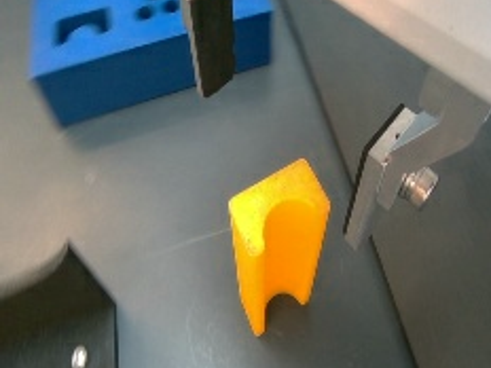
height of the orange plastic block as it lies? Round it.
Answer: around 4 in
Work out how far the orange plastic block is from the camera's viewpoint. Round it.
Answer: around 7 in
